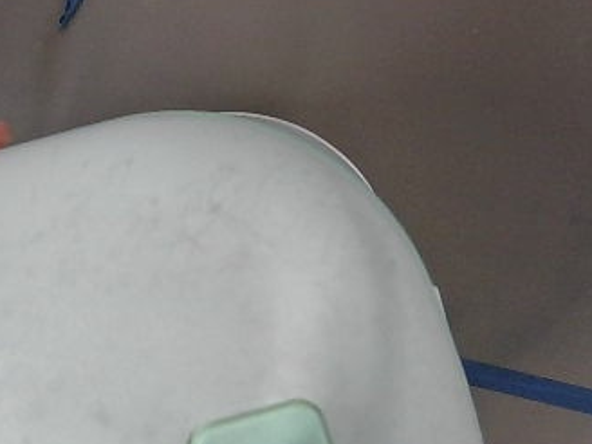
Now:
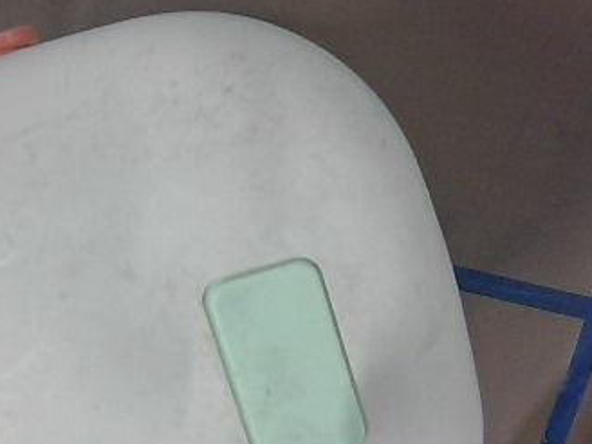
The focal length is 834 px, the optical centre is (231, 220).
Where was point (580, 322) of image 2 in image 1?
out of view
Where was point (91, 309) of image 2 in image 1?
out of view
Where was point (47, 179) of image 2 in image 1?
[10, 308]
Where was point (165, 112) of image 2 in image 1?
[144, 234]
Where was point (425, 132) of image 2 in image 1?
[430, 218]
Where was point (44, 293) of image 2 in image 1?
[5, 437]
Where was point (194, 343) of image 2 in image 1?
out of view
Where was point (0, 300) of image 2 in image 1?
out of view
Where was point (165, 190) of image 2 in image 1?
[144, 322]
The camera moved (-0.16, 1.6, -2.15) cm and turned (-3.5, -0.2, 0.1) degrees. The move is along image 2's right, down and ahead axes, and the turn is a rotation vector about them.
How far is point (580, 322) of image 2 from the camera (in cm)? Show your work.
In image 1: out of view, so can't triangulate
Depth ≈ 35.8 cm
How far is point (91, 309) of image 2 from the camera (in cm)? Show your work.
In image 1: out of view, so can't triangulate
Depth ≈ 18.3 cm
